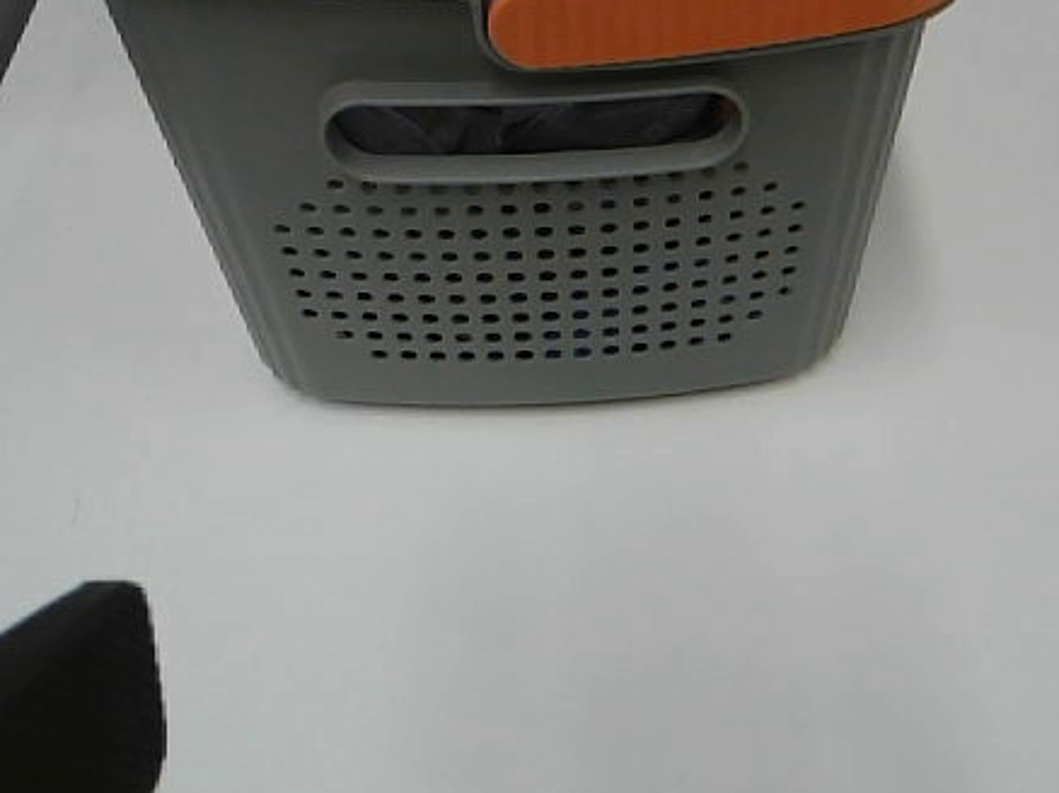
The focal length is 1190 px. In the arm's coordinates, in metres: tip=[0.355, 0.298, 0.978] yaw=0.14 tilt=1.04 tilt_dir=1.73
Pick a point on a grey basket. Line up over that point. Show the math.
Grey basket: at (562, 233)
Where the gripper would land: below the picture
Offset right in the picture ~ -0.022 m
Offset up in the picture ~ 0.209 m
Picture right, in the arm's axes = (cos(yaw), sin(yaw)) = (cos(0.14), sin(0.14)) = (0.990, 0.140)
Picture up, in the arm's axes = (-sin(yaw), cos(yaw)) = (-0.140, 0.990)
Move = offset right * picture right + offset up * picture up = -0.022 * (0.990, 0.140) + 0.209 * (-0.140, 0.990) = (-0.051, 0.204) m
New position = tip + move = (0.355, 0.298) + (-0.051, 0.204) = (0.304, 0.502) m
Length of the move = sqrt((-0.051)**2 + 0.204**2) = 0.210 m
Lined up before the move (within 0.02 m)? 0.210 >= 0.02, so no
